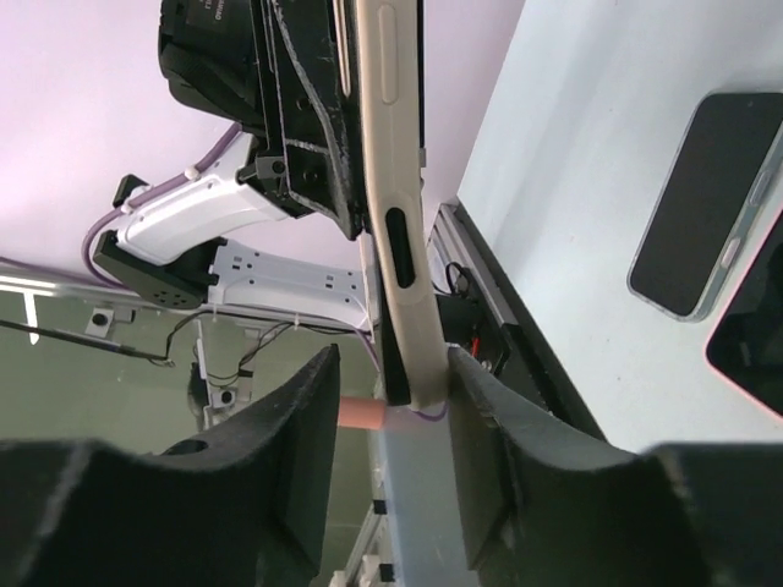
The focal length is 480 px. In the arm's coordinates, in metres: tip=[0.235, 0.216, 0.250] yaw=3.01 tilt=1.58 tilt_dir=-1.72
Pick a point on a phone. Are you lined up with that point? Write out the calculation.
Phone: pixel (727, 162)
Spot straight below the gripper: right of the picture
Error right in the picture ≈ 0.020 m, after correcting for the viewing angle (in raw pixels, the point is left of the landing spot)
Error up in the picture ≈ 0.179 m
Picture right, in the arm's axes = (cos(yaw), sin(yaw)) = (cos(3.01), sin(3.01)) = (-0.991, 0.131)
Picture up, in the arm's axes = (-sin(yaw), cos(yaw)) = (-0.131, -0.991)
Move = error right × picture right + error up × picture up = 0.020 × (-0.991, 0.131) + 0.179 × (-0.131, -0.991) = (-0.043, -0.175) m
Target = tip + move = (0.235, 0.216) + (-0.043, -0.175) = (0.192, 0.041) m
Length of the move = √((-0.043)² + (-0.175)²) = 0.180 m
Lined up (within 0.02 m)? 0.180 ≥ 0.02, so no
